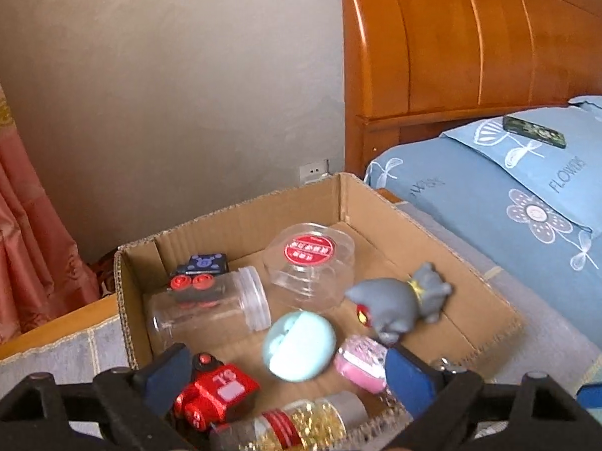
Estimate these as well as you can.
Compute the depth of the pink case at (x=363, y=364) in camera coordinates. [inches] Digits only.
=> 9.9
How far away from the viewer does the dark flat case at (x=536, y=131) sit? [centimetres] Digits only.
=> 67.4
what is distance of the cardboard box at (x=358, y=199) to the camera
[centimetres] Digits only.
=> 38.6
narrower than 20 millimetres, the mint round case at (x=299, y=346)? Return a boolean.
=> false
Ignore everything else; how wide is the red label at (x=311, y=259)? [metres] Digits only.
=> 0.046
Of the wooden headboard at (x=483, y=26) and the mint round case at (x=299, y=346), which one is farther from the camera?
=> wooden headboard
